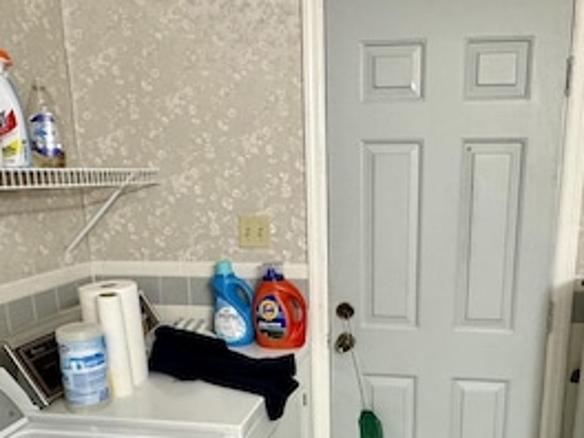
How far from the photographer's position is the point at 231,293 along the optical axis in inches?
75.3

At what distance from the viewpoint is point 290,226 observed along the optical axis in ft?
6.41

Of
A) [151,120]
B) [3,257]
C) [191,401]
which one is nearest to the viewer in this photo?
[191,401]

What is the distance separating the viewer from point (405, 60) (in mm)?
1850

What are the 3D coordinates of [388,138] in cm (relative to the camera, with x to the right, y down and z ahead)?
(33, -25, 187)

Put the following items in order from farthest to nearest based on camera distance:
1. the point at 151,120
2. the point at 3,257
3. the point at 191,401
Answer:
the point at 151,120, the point at 3,257, the point at 191,401

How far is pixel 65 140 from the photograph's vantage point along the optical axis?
2.04 metres

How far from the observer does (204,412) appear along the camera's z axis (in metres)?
1.35

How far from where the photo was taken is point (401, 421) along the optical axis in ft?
6.30

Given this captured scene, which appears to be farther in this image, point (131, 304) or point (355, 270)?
point (355, 270)

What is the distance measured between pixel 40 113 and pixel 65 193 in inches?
17.2

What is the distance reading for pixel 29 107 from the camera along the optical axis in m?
1.91

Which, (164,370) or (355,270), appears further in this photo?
(355,270)

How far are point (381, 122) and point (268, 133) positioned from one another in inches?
14.7

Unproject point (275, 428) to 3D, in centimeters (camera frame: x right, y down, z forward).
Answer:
(-4, 61, 155)

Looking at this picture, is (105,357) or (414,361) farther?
(414,361)

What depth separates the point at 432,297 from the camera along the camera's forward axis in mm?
1863

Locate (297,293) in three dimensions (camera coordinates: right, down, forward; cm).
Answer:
(3, 26, 189)

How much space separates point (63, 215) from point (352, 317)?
1.02 m

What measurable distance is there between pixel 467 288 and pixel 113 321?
1.11 metres

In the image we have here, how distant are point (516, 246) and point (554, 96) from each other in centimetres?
47

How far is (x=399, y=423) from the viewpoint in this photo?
1924mm

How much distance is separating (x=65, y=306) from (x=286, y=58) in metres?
1.09
